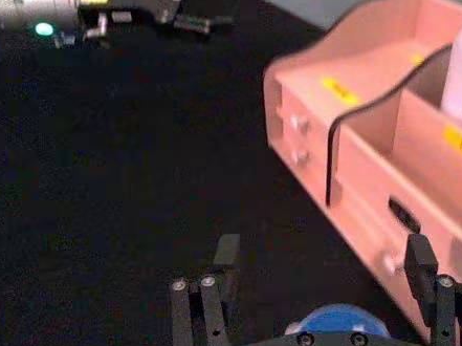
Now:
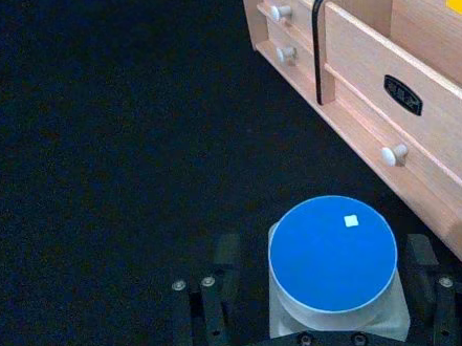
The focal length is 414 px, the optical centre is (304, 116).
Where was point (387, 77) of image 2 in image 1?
[391, 198]
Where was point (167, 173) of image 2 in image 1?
[187, 263]
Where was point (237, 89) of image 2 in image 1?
[253, 184]
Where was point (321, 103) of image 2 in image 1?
[329, 205]
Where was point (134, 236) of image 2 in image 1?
[156, 324]
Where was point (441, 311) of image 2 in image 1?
on the gripper
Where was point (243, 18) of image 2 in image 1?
[260, 112]
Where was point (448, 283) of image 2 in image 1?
on the gripper
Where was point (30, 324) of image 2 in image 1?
out of view
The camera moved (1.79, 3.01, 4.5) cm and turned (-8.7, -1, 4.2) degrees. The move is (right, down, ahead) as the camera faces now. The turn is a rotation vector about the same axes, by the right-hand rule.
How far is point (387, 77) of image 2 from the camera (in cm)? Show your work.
Same point in image 1: (391, 198)
Lens distortion: small
Corrected for the turn = (391, 198) rotated by (8.7, 1, -4.2) degrees = (400, 128)
Shift in y = 128 - 77 = 51 px
Pixels from centre = 128 - 116 = 12 px
Depth = (focal length * move down - pixels from centre * move ahead) / shift = (414 * 3.01 - 12 * 4.5) / 51 = (1246.14 - 54) / 51 = 1192.14 / 51 = 23.4 cm
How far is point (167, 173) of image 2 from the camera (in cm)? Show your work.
Same point in image 1: (187, 263)
Lens distortion: small
Corrected for the turn = (187, 263) rotated by (8.7, 1, -4.2) degrees = (208, 202)
Shift in x = 208 - 167 = 41 px
Pixels from centre = 208 - 304 = -96 px
Depth = (focal length * move right - pixels from centre * move ahead) / shift = (414 * 1.79 - (-96) * 4.5) / 41 = (741.06 - (-432)) / 41 = 1173.06 / 41 = 28.6 cm
